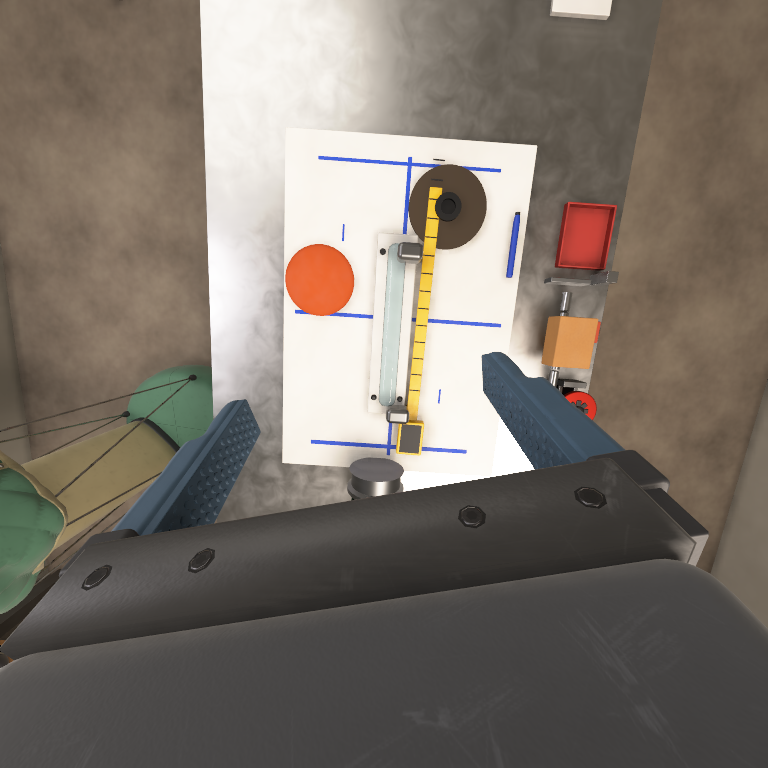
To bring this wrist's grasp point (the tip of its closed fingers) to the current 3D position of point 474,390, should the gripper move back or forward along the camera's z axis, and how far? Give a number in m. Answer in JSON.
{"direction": "forward", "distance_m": 0.713}

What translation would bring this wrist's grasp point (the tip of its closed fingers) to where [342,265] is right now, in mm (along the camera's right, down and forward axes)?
(-95, -301, 643)

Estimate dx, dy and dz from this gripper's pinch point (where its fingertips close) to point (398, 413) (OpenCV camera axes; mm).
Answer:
(45, 69, 652)

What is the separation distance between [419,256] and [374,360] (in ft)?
0.905

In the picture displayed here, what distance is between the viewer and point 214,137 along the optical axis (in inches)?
30.20

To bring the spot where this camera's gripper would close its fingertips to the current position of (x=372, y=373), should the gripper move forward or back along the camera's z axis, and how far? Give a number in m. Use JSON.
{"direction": "forward", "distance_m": 0.691}

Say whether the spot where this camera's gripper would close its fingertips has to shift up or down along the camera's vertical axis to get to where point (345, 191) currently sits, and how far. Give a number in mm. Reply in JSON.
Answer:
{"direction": "up", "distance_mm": 475}

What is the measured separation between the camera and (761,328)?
160.8 cm

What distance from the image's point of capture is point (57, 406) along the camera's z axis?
1701mm

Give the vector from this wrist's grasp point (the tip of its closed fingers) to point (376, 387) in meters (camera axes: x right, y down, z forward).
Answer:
(-0.011, 0.004, 0.698)

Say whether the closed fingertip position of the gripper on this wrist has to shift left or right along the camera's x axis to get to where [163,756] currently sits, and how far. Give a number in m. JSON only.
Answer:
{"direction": "left", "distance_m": 0.016}

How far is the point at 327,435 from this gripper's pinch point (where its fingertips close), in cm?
76.6

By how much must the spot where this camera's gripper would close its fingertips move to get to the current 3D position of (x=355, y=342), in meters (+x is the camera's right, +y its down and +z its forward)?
(-0.067, -0.115, 0.690)

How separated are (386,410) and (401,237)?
0.433 metres

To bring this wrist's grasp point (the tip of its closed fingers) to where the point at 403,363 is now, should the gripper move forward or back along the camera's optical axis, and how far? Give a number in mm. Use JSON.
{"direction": "forward", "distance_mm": 686}

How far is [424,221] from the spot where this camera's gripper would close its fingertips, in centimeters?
75.4

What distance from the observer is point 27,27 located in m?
1.386

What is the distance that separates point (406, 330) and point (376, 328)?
0.255 feet

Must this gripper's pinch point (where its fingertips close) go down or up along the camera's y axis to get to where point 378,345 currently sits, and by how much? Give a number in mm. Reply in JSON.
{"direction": "up", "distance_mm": 106}

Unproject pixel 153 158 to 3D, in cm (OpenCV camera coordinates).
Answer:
(-107.2, -104.9, 147.9)
